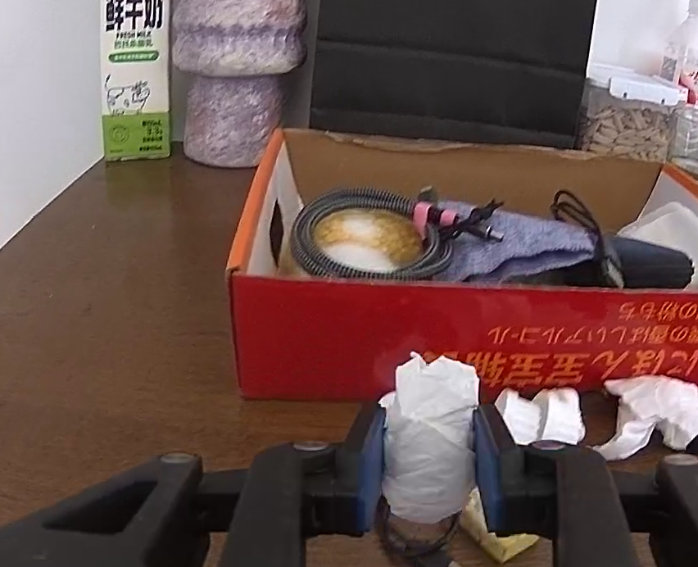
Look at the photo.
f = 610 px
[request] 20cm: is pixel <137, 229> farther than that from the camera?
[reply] Yes
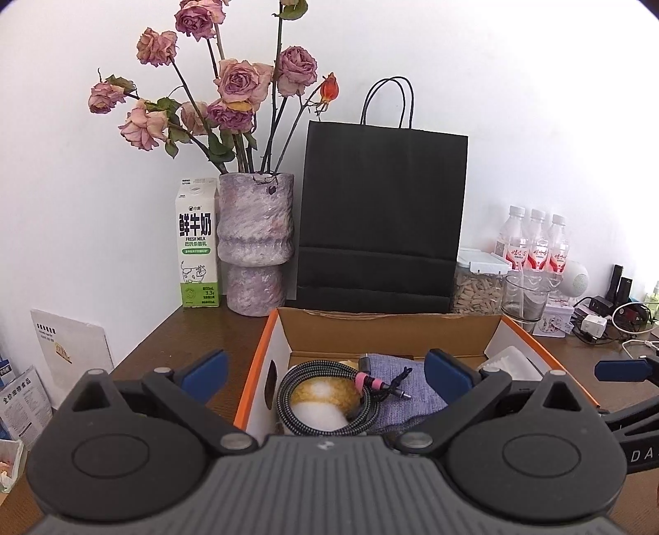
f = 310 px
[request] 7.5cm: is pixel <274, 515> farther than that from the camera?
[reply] No
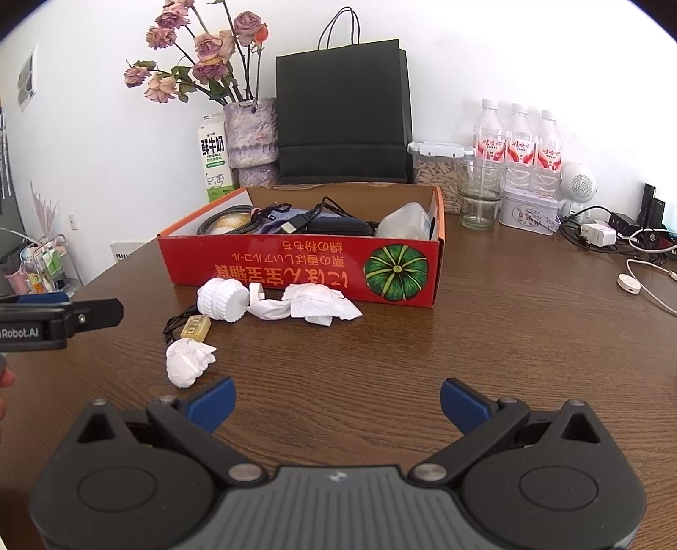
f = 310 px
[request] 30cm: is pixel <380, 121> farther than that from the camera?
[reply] Yes
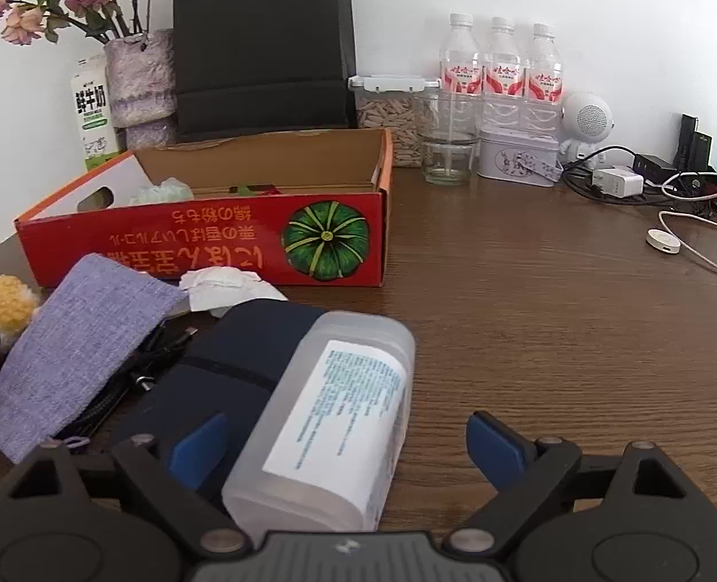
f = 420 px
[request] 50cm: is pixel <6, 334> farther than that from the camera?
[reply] No
